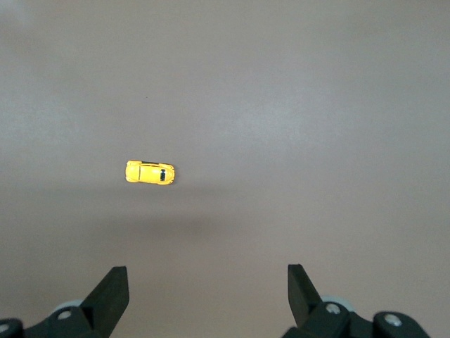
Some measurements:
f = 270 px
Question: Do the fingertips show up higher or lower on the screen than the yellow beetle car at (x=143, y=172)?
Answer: lower

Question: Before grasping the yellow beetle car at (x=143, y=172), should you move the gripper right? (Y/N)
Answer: N

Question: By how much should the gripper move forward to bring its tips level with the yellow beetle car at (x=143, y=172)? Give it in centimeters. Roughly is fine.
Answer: ~41 centimeters

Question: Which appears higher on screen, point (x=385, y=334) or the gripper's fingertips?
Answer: the gripper's fingertips

